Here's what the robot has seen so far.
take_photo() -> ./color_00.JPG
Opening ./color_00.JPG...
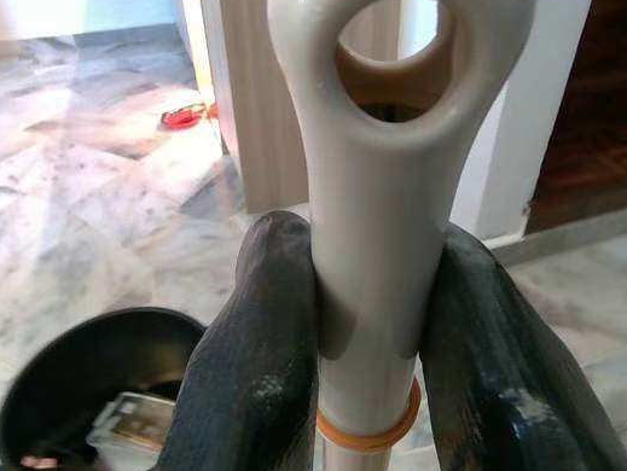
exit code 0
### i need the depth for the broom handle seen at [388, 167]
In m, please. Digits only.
0.060

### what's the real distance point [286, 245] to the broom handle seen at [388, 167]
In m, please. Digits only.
0.027

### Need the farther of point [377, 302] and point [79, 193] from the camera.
point [79, 193]

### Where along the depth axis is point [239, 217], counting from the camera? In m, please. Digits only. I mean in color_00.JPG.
1.351

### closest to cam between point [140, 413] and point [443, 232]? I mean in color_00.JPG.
point [443, 232]

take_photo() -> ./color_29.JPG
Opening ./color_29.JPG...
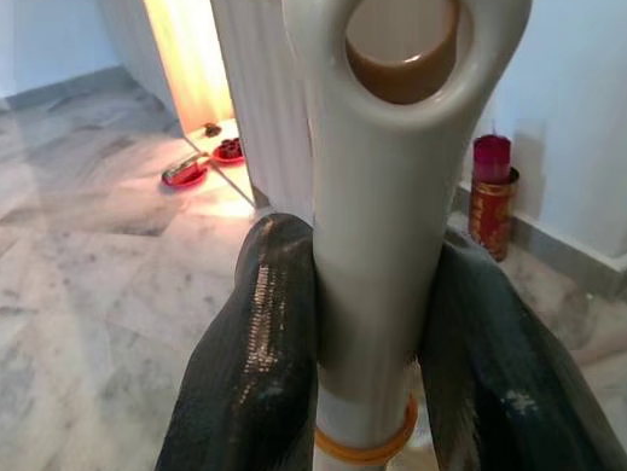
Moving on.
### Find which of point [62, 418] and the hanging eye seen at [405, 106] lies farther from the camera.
point [62, 418]

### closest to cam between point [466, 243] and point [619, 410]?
point [466, 243]

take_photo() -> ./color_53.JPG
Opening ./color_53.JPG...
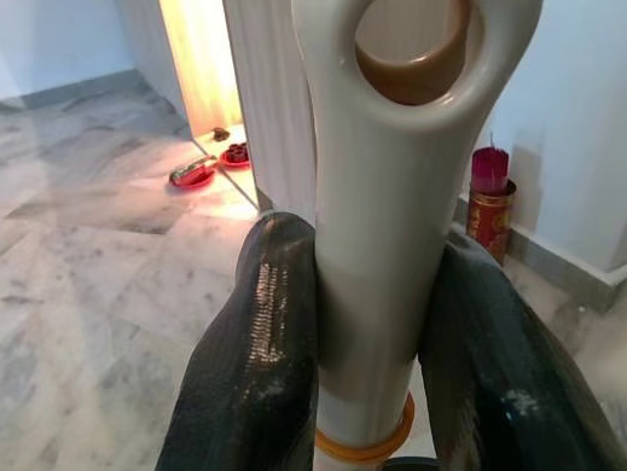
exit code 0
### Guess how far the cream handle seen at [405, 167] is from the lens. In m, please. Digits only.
0.064

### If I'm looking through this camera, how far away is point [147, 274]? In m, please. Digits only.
1.254

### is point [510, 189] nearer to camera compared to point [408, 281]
No.

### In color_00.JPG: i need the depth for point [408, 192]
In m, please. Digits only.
0.063

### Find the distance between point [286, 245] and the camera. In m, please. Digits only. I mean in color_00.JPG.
0.081

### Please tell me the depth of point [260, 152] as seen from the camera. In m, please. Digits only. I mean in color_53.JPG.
1.262

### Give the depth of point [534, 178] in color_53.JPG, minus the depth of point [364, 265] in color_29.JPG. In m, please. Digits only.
0.975

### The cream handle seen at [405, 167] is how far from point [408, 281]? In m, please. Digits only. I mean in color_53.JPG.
0.021

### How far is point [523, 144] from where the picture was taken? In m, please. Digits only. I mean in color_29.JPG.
1.030

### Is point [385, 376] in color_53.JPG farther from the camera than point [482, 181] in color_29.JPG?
No.

